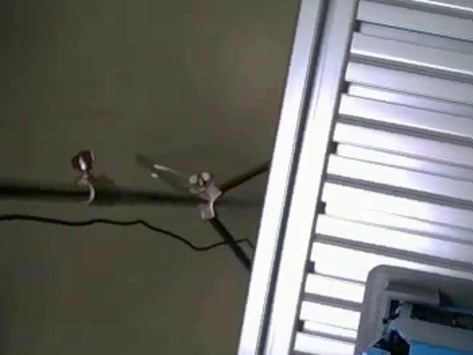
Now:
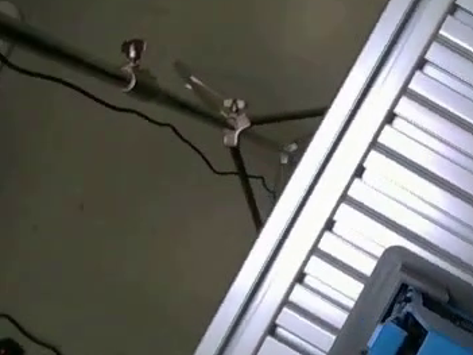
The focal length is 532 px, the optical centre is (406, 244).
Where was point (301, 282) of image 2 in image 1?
[301, 330]
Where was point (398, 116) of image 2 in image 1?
[340, 143]
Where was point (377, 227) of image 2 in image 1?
[358, 254]
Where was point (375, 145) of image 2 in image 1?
[326, 177]
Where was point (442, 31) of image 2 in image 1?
[354, 50]
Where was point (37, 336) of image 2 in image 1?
out of view
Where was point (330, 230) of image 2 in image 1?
[312, 271]
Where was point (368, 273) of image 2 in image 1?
[361, 300]
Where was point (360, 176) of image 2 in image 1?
[323, 211]
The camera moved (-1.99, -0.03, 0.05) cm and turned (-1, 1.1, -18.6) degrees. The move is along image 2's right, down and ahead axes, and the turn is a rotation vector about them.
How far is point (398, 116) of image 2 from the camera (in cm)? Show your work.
In image 1: (340, 143)
Lens distortion: small
Without the rotation = (340, 143) rotated by (1, -1.1, 18.6) degrees = (367, 116)
Disparity in x = 367 − 398 = -31 px
Pixels from centre = 367 − 406 = -39 px
Depth = (focal length × move right − pixels from centre × move ahead) ÷ disparity = (532 × (-1.99) − (-39) × 0.05) ÷ (-31) = (-1058.68 − (-1.95)) ÷ (-31) = -1056.73 ÷ (-31) = 34.1 cm
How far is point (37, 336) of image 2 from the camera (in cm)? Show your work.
In image 1: out of view, so can't triangulate
Depth by eye ≈ 127.7 cm
